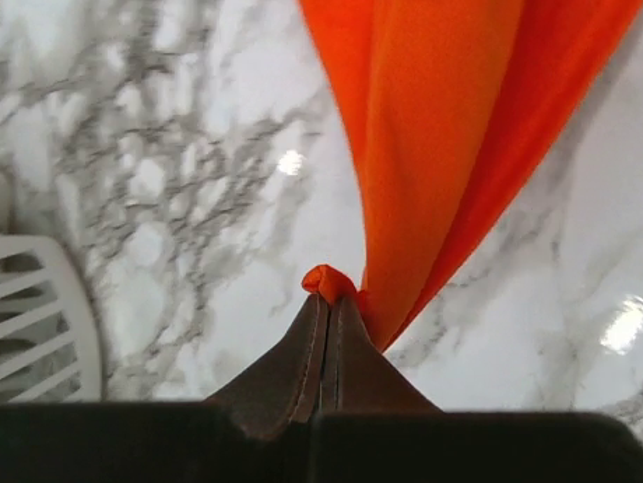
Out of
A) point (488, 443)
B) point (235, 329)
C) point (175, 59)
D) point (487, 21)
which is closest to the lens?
point (488, 443)

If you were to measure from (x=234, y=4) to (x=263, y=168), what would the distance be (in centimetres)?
8.2

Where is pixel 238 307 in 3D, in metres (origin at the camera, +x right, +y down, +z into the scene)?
(-0.049, 0.039, 0.328)

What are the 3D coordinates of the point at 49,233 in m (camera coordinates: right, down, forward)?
(-0.184, -0.006, 0.383)

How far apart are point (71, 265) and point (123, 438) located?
37.2cm

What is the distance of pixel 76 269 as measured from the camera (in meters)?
0.381

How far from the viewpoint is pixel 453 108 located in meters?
0.207

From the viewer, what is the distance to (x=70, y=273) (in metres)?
0.367

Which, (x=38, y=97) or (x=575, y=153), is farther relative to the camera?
(x=38, y=97)

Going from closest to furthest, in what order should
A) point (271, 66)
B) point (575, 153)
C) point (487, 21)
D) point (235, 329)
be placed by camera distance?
point (487, 21) → point (575, 153) → point (271, 66) → point (235, 329)

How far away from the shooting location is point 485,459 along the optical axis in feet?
0.101

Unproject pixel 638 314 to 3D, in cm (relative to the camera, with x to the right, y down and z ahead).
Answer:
(13.8, 3.2, 22.8)

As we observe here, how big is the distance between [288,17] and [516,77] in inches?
4.44

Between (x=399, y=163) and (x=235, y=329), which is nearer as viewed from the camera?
(x=399, y=163)

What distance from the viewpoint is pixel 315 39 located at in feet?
0.814

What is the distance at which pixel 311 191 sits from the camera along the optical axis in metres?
0.283

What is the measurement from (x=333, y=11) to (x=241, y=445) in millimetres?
230

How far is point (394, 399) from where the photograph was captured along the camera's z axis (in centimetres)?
7.8

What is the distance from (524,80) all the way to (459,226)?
6.4 cm

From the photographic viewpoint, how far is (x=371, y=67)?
0.232m

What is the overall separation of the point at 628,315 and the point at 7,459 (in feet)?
0.821

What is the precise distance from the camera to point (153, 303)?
0.358m
